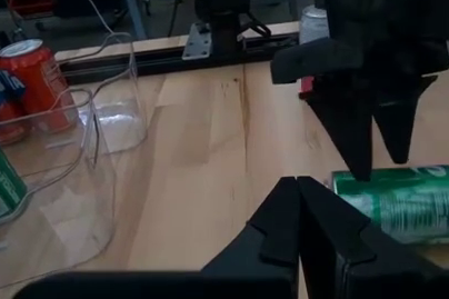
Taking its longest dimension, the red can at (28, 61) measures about 13.3 cm.
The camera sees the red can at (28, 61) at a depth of 47.3 cm.
